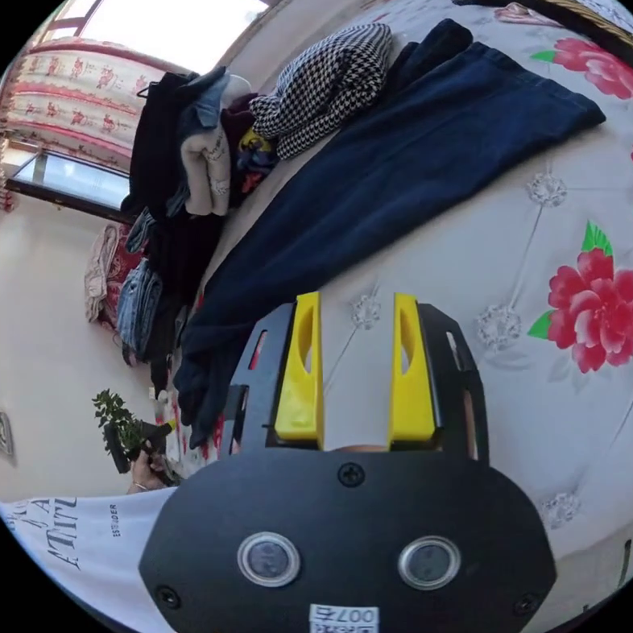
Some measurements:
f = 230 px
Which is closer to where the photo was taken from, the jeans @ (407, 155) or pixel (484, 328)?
Pixel (484, 328)
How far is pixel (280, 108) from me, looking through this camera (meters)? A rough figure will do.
0.27 meters
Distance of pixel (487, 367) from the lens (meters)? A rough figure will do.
0.12 meters
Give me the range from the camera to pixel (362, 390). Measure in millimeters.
192 millimeters
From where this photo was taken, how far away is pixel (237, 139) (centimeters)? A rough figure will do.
39 centimeters
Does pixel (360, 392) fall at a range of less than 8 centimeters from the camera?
No
